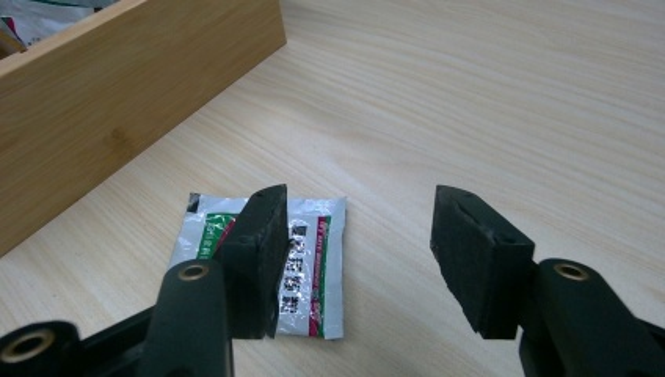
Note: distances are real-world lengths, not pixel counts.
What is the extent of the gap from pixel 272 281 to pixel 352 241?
0.095 m

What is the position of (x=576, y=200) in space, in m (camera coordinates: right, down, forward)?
(0.127, 0.006, 0.175)

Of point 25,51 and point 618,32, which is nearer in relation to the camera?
point 25,51

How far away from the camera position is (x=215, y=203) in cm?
18.5

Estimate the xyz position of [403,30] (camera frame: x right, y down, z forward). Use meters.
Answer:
(0.058, -0.127, 0.274)

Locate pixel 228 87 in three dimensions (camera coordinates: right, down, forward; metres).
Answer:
(-0.075, -0.073, 0.247)

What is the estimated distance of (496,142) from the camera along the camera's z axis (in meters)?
0.201

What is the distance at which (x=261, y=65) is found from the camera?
260 millimetres

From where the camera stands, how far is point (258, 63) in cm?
25.9

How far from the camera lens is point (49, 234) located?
0.607 feet

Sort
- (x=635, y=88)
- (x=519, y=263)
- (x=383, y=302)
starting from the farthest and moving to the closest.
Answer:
(x=635, y=88), (x=383, y=302), (x=519, y=263)

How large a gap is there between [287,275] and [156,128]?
137mm

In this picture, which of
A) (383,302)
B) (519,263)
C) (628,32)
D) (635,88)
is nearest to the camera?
(519,263)

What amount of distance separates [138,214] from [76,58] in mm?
83

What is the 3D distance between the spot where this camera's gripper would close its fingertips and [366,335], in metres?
0.065

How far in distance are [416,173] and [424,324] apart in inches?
3.21

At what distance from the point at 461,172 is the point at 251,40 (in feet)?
0.561

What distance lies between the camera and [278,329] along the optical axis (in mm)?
142

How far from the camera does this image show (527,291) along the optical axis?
70 mm

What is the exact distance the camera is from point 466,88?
0.229 metres

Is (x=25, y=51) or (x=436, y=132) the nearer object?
(x=25, y=51)

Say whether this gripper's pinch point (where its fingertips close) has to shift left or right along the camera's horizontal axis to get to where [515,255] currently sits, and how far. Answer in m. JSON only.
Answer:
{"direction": "right", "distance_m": 0.028}

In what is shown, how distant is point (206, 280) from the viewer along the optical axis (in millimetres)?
64

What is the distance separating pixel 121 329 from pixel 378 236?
0.126 meters

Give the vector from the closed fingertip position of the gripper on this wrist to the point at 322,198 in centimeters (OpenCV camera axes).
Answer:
(-1.4, -0.1, 7.4)

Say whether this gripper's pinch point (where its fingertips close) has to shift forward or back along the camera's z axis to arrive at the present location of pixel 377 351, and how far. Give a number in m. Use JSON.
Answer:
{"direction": "forward", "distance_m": 0.029}

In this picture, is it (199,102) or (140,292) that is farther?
(199,102)
